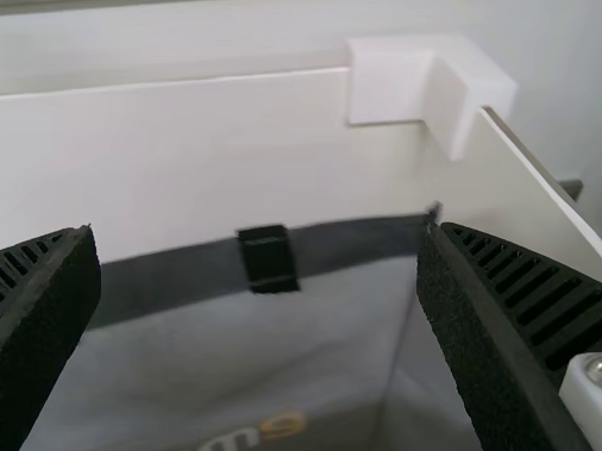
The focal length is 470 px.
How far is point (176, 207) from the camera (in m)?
0.447
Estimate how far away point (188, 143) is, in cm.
40.3
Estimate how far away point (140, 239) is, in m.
0.470
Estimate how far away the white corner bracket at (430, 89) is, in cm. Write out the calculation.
True size ≈ 12.1 cm
Edge pixels: (352, 61), (507, 117)
Size in pixels = √((507 − 352)² + (117 − 61)²) = 165 px
Distance from the camera = focal length × true size ÷ size in pixels = 470 × 12.1 ÷ 165 = 34.5 cm
